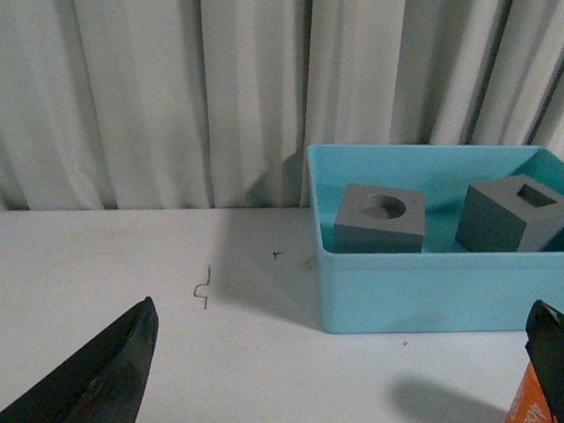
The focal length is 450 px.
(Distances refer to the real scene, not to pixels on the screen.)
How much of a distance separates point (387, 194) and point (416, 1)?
22.3 cm

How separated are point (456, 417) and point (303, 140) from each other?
35.9 cm

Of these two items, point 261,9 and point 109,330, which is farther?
point 261,9

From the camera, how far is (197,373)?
0.40m

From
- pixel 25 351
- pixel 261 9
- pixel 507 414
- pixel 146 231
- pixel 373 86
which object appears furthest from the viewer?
pixel 146 231

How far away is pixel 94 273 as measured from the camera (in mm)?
518

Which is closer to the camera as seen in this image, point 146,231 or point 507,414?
point 507,414

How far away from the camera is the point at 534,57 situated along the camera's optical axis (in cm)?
51.6

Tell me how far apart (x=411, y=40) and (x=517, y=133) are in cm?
19.2

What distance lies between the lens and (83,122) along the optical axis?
0.57 m

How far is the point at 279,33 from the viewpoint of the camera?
0.50 m

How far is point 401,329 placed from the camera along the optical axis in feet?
1.41

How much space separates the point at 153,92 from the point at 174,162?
0.322ft

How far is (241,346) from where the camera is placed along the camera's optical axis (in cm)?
42.6

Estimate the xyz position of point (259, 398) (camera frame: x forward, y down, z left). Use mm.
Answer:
(377, 158, 19)

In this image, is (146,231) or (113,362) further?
(146,231)

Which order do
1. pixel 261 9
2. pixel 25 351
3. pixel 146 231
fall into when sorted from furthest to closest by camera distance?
1. pixel 146 231
2. pixel 261 9
3. pixel 25 351

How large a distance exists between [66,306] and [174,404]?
18.2 cm

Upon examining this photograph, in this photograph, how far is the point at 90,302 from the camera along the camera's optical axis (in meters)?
0.48

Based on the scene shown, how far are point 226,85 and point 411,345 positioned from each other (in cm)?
34.9

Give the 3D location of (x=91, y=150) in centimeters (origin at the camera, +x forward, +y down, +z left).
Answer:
(59.2, -8.0, 25.1)

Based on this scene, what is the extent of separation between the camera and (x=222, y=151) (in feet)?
1.90

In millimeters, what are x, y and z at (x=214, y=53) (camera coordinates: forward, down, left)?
(504, -178, 76)
